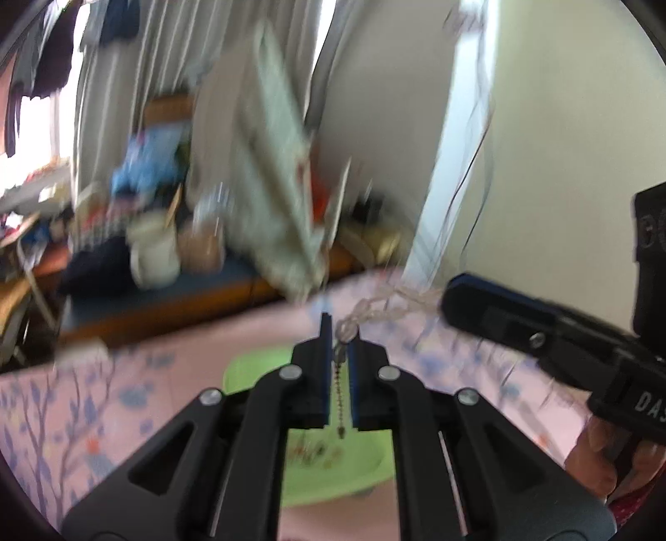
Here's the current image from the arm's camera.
The range from the camera to point (466, 296) is 8.8 cm.
The depth of point (318, 216) is 51.7 cm.
Point (315, 395) and point (483, 119) sit about 55.9 cm from each other.
Point (483, 119) is at a depth of 39.9 cm.
